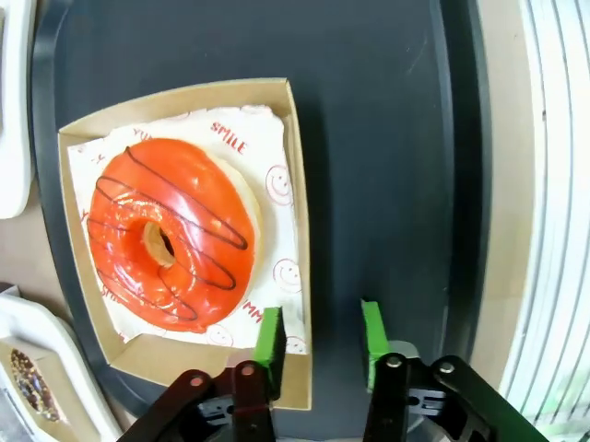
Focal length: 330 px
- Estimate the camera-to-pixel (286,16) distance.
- 13.3 cm.
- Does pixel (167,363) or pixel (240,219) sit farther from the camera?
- Pixel (167,363) lies farther out.
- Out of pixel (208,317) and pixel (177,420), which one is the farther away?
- That would be pixel (208,317).
